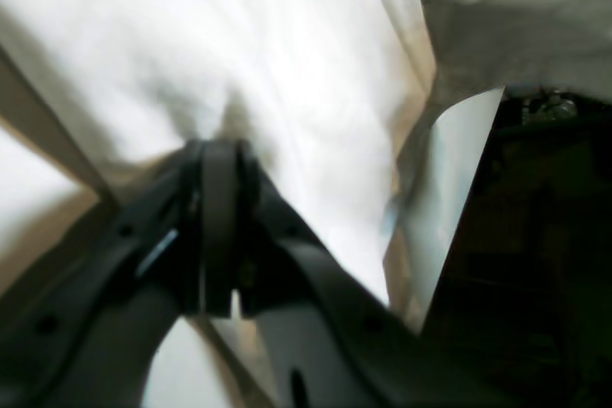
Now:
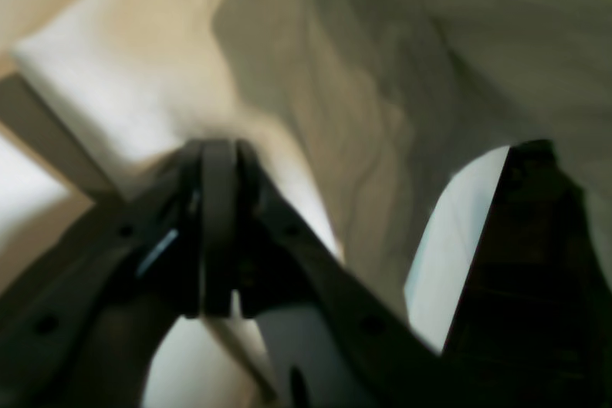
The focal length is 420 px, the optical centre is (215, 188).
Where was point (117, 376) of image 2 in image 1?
on the gripper
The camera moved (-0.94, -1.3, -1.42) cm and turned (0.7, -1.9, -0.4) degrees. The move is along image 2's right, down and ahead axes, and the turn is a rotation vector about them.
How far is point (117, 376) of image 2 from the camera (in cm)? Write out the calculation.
Match in image 1: it moves with the camera, so can't triangulate
Depth by eye ≈ 7.5 cm
